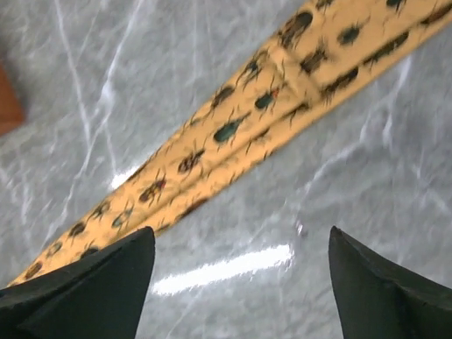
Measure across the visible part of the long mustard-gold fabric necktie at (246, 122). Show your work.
Real size ≈ 6.0 cm
Opposite edges: (221, 87), (270, 154)
Apparent size = √((270 − 221)² + (154 − 87)²) = 83 px
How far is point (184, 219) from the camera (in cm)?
28.4
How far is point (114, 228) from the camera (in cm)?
28.7
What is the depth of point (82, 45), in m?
0.273
